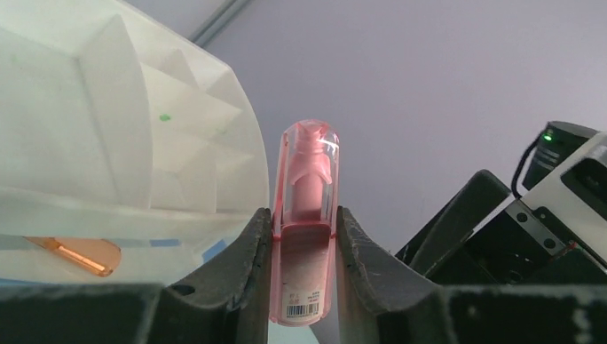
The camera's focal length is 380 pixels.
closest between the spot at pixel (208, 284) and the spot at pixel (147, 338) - The spot at pixel (147, 338).
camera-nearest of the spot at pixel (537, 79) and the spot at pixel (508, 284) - The spot at pixel (508, 284).
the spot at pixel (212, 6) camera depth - 83 cm.
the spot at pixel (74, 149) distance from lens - 25 cm.
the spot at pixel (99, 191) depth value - 25 cm.
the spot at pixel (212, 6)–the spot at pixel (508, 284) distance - 80 cm.
